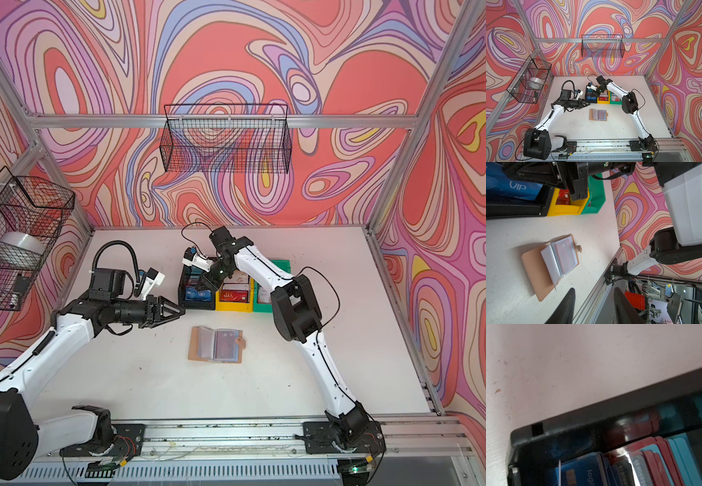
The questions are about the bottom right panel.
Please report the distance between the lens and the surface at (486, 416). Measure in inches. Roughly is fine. That's 8 in.
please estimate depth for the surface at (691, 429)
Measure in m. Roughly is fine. Approximately 0.15 m.
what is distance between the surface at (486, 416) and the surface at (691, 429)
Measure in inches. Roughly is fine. Roughly 8 in in a straight line.
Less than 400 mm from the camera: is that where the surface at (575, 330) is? Yes.
